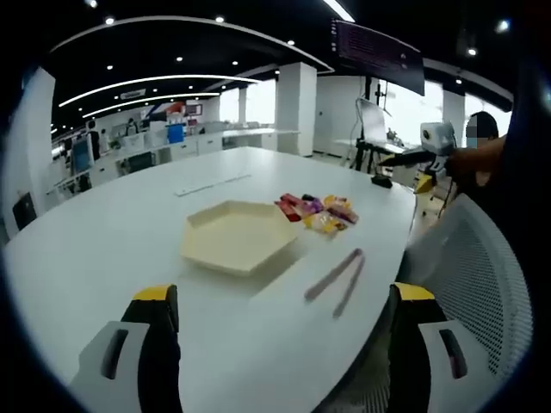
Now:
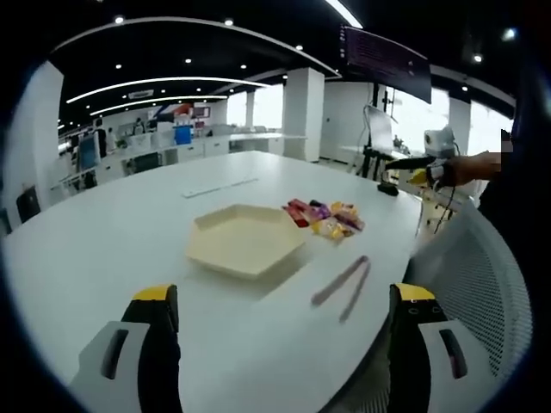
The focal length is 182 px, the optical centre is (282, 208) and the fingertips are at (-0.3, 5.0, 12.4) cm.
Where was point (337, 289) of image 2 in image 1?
[330, 283]
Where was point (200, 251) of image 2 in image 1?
[193, 249]
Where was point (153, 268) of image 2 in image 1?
[148, 268]
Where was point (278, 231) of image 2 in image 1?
[271, 226]
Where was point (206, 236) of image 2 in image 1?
[199, 233]
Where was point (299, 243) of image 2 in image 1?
[291, 237]
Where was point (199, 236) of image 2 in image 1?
[192, 233]
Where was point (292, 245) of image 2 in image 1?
[284, 240]
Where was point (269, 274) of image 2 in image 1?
[262, 270]
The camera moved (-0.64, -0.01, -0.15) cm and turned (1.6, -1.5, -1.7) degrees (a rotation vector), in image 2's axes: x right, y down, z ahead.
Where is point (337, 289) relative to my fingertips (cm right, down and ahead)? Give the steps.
Same point in image 1: (330, 283)
Lens distortion: small
Without the rotation = (330, 283) rotated by (-1.6, 1.5, 1.7) degrees = (333, 291)
Shift in x = 333 - 337 = -4 px, too small to triangulate
Estimated depth ~ 24.4 cm
Right of the camera ~ 8.2 cm
Down from the camera ~ 12.1 cm
Offset = (right, down, depth) - fingertips = (8.2, 12.1, 24.4) - (-0.3, 5.0, 12.4) = (8.5, 7.1, 12.0) cm
Would closing now pinch that exact spot? no
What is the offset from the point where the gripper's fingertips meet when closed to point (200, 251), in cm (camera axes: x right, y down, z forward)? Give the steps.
Same point in image 1: (193, 249)
Lens distortion: small
Without the rotation = (193, 249) rotated by (-1.6, 1.5, 1.7) degrees = (197, 251)
Shift in x = 197 - 200 = -3 px, too small to triangulate
Estimated depth ~ 28.2 cm
Right of the camera ~ -14.0 cm
Down from the camera ~ 7.4 cm
Offset = (right, down, depth) - fingertips = (-14.0, 7.4, 28.2) - (-0.3, 5.0, 12.4) = (-13.7, 2.4, 15.8) cm
Would closing now pinch that exact spot? no
